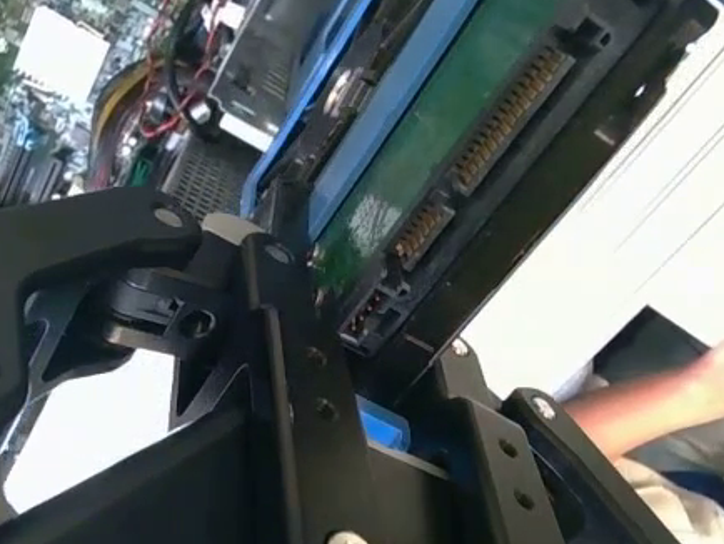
**Pixel [282, 351] is how far from the camera? [centimetres] Digits only.**
9.0

**Camera distance of pixel [591, 30]? [centimetres] Digits only.**
9.5

**I want to know how far pixel [432, 151] is from the camera. [centimetres] Digits only.**
11.2

**How far does pixel [339, 259] lie from the point of view of this shot? [centimetres] Digits only.**
12.6

**How far from the camera would you say pixel [399, 404] is? [centimetres] Digits only.**
12.3

